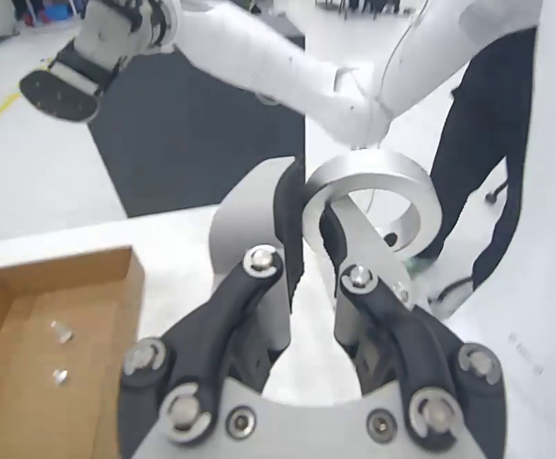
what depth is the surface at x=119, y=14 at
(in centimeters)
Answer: I'd say 27.5 cm.
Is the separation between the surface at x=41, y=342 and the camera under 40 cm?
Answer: No
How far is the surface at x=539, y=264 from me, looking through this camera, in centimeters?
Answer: The depth is 23.1 cm.
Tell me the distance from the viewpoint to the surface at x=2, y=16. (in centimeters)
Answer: Its depth is about 447.4 cm.
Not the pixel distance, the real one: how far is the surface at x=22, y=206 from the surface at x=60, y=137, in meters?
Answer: Estimated: 0.822 m.
